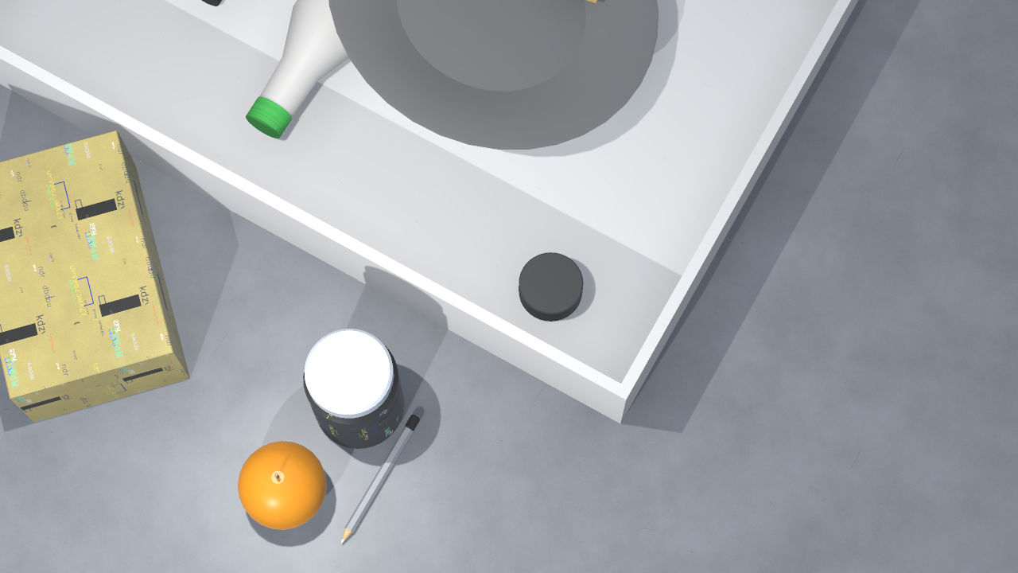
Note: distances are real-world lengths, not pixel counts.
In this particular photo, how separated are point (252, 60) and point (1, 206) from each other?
232mm

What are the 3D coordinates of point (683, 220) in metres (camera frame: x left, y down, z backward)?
(-0.132, -0.050, -1.489)

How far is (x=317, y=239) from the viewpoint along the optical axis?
1.43m

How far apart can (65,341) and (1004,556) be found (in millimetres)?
687

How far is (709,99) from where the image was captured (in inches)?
59.74

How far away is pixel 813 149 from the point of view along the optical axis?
1.51 meters

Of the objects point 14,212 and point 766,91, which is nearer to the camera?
point 14,212

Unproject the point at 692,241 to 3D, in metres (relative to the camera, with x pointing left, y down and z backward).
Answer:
(-0.138, -0.034, -1.484)

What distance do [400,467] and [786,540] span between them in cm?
28.5

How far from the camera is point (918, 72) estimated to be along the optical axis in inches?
60.10

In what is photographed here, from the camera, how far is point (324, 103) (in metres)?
1.52

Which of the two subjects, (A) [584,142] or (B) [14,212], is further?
(A) [584,142]

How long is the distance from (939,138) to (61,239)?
0.66 meters

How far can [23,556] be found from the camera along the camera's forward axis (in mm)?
1419

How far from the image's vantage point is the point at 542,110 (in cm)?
146.1

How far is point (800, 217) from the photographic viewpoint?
149.3cm
